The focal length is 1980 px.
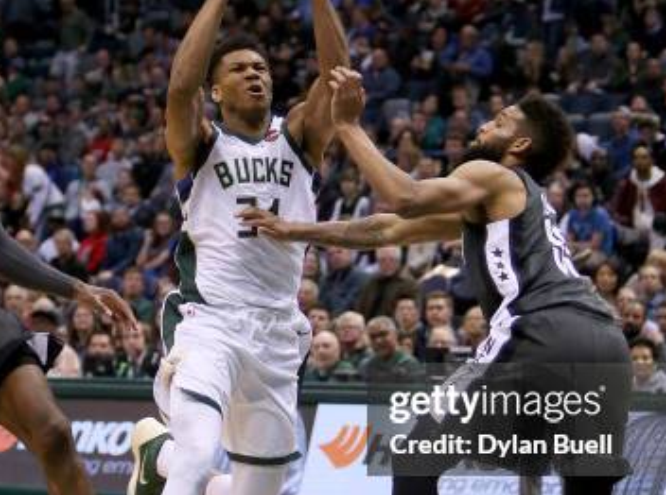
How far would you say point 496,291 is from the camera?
7341 mm

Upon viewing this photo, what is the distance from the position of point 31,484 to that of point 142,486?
354 inches

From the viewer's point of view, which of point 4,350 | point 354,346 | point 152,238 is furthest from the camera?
point 152,238

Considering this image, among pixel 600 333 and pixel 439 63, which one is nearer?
pixel 600 333

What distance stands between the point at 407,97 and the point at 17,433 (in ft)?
51.3

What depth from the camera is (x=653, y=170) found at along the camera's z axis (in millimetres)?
17702

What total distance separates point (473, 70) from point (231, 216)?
14342 mm

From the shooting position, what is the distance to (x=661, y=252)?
16.1 metres

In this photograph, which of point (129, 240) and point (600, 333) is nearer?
point (600, 333)

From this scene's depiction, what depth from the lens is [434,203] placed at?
710cm

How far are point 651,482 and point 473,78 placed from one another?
8.71m

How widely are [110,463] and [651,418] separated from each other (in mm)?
4989

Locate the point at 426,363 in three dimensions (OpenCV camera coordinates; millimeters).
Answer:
(715, 889, 15156)

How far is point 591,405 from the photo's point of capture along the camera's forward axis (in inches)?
285

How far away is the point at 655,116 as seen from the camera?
18.7 meters

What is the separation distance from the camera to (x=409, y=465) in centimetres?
727

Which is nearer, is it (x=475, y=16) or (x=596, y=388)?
(x=596, y=388)

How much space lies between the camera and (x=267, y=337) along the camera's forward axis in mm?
7796

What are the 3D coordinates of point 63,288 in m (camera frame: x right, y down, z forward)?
(-1.05, 0.16, 7.67)

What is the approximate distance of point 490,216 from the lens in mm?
7281

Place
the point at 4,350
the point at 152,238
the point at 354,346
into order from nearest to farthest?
the point at 4,350 → the point at 354,346 → the point at 152,238

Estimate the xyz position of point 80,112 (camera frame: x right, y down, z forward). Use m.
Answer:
(-3.32, -1.78, 25.93)

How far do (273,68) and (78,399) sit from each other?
25.7 feet
